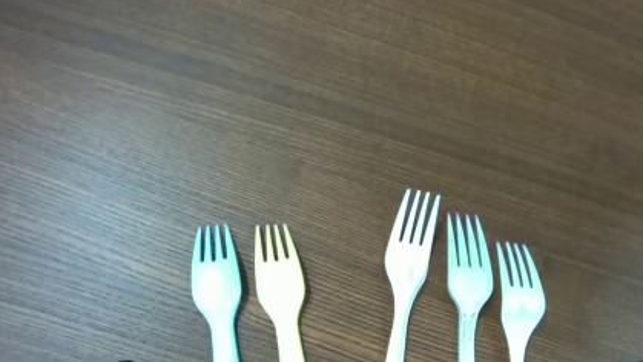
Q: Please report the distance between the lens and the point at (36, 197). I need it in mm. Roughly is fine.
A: I'd estimate 299 mm.
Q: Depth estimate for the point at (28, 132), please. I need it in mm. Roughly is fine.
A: The point at (28, 132) sits about 312 mm away.
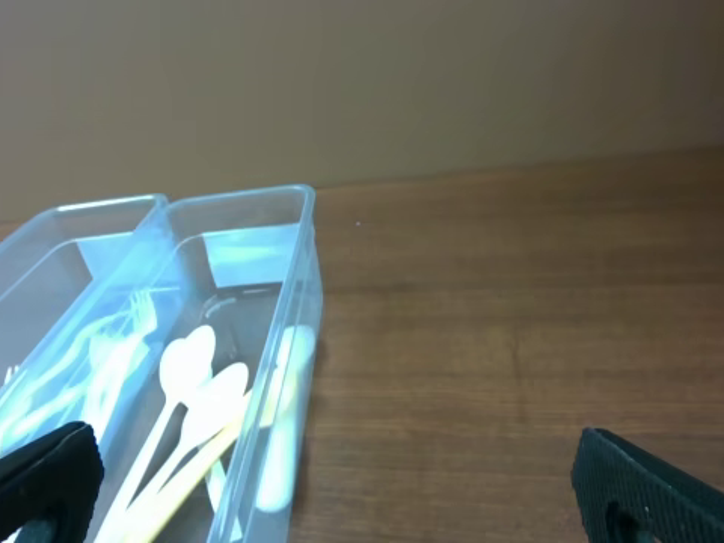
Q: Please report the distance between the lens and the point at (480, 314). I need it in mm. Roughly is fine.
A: I'd estimate 385 mm.
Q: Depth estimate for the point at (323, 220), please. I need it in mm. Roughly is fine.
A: The point at (323, 220) sits about 552 mm away.
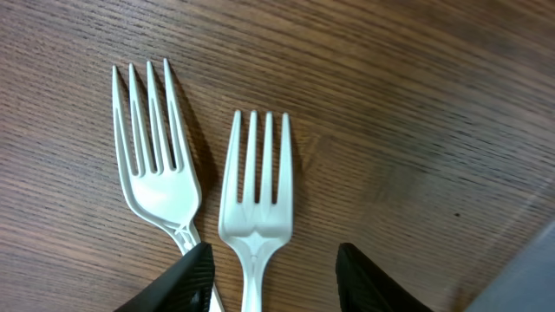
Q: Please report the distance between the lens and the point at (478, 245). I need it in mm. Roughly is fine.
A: I'd estimate 130 mm.
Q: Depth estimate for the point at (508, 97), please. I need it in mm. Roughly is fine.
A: The point at (508, 97) sits about 106 mm away.
